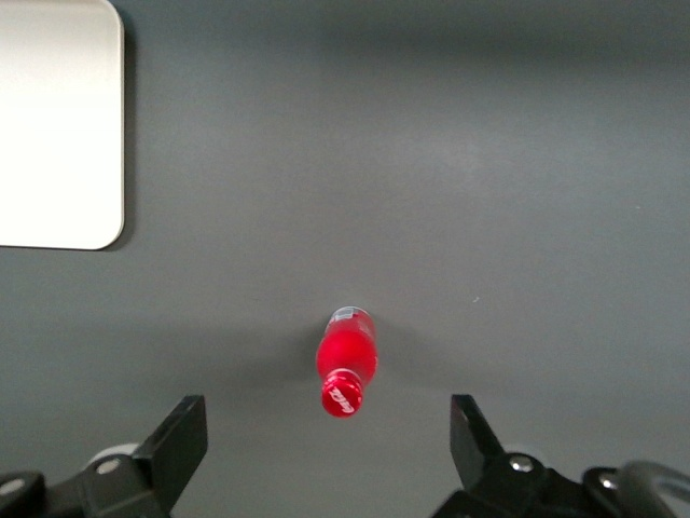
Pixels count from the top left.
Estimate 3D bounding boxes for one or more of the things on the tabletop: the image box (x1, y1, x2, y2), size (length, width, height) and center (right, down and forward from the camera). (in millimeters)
red bottle: [316, 306, 377, 418]; [48, 45, 176]; [3, 76, 372] mm

